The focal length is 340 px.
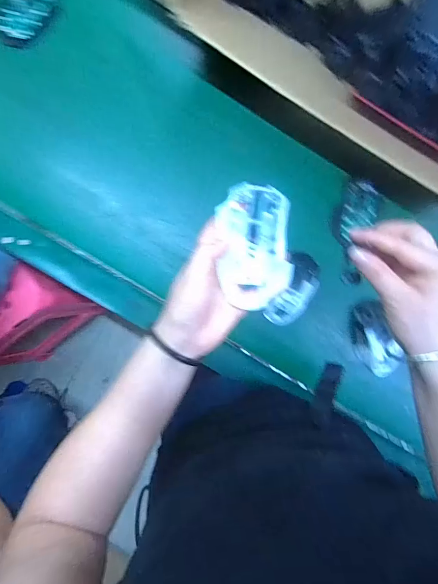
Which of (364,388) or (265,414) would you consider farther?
(364,388)

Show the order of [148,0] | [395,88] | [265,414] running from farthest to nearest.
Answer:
[148,0], [395,88], [265,414]

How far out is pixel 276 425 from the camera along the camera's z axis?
1.275 ft

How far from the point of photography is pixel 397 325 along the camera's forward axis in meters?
0.29

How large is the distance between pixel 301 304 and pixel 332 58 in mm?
371

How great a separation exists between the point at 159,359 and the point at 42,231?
0.34 m

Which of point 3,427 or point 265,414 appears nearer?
point 265,414

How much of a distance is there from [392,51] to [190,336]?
436 millimetres

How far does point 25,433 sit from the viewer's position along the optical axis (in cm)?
68.7

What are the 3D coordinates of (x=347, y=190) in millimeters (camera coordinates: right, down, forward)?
(207, -163, 548)

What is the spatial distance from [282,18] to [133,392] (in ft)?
1.84

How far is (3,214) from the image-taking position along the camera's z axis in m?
0.51

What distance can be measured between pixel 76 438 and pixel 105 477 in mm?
43

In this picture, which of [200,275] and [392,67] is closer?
[200,275]

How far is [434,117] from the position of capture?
47.5 centimetres

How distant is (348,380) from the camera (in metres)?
0.56

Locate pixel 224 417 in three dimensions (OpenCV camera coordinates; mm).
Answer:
(6, 158, 430)

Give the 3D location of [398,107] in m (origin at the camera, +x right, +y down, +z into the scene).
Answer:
(0.252, -0.260, 0.479)

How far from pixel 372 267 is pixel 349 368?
1.029 feet

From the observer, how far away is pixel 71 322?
112.4 centimetres

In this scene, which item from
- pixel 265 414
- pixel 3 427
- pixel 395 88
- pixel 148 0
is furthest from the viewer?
pixel 3 427

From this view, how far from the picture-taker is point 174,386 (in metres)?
0.31

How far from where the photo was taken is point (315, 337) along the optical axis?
57.3cm
